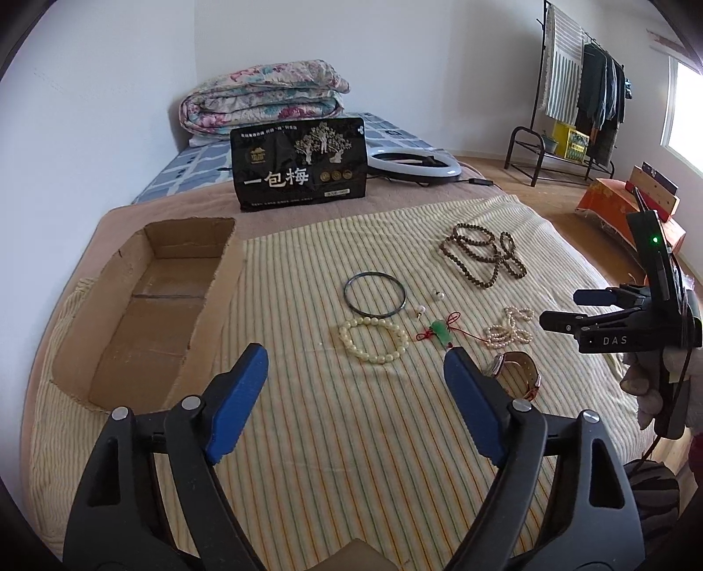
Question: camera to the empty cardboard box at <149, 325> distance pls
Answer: 246mm or so.

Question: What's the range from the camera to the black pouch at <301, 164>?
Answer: Around 431mm.

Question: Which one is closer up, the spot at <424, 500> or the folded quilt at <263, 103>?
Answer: The spot at <424, 500>, by the look of it.

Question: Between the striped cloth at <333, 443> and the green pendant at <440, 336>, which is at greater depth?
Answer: The more distant is the green pendant.

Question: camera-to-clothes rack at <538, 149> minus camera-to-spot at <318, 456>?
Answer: The gap is 1268mm.

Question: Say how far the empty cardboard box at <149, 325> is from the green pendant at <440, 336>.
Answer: It comes to 325mm.

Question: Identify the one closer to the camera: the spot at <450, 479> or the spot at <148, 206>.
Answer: The spot at <450, 479> is closer.

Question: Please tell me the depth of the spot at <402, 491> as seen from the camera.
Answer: The spot at <402, 491> sits about 153mm away.

